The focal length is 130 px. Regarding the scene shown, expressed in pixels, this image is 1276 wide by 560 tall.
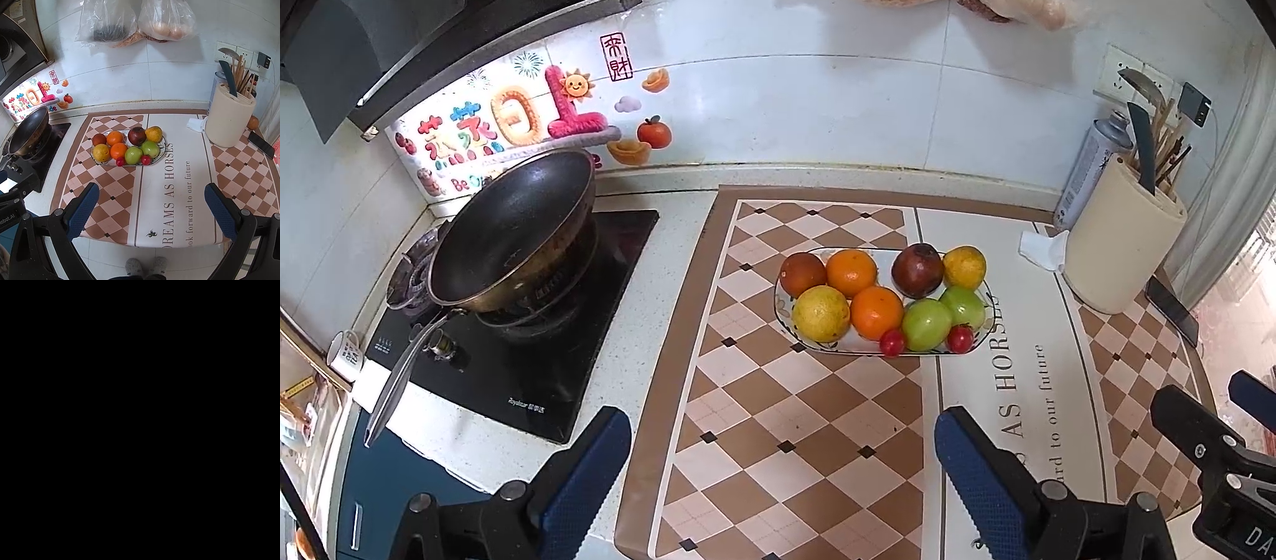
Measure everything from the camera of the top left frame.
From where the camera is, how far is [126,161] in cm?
40.8

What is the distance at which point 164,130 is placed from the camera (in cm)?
53.1

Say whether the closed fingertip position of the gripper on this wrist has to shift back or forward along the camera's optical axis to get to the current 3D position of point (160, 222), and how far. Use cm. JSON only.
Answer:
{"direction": "forward", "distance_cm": 18.5}

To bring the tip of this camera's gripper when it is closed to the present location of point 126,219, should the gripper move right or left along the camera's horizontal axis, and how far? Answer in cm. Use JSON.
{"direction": "left", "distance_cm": 5.4}

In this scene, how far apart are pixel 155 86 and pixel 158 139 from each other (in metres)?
0.253

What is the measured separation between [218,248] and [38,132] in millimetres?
1460

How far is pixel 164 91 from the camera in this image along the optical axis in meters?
0.560

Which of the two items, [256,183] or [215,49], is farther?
[215,49]

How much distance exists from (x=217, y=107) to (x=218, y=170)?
0.212 m

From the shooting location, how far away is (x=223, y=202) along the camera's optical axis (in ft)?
0.243

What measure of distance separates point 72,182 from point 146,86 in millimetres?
490

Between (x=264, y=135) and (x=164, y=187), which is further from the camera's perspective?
(x=264, y=135)

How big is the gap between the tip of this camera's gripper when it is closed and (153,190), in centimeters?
27.6

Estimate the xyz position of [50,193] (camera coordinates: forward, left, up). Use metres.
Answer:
(0.410, 0.365, -0.203)

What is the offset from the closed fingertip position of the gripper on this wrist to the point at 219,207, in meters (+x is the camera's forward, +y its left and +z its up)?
(-0.051, -0.046, -0.008)

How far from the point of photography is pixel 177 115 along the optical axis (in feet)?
1.904

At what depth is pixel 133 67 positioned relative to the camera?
483 millimetres

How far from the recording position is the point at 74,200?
8.4cm

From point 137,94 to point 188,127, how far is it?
0.270 meters

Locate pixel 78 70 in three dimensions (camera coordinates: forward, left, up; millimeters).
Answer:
(496, 285, 317)

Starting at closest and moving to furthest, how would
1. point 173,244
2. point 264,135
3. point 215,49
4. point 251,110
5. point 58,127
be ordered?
1. point 173,244
2. point 251,110
3. point 215,49
4. point 264,135
5. point 58,127

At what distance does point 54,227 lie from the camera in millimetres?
55

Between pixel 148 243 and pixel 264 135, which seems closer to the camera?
pixel 148 243

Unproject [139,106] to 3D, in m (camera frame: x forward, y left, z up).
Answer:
(0.622, 0.004, 0.162)

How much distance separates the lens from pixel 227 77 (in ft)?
0.985

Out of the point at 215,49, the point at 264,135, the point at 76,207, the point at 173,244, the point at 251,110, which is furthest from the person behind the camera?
the point at 264,135

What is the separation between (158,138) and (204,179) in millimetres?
203
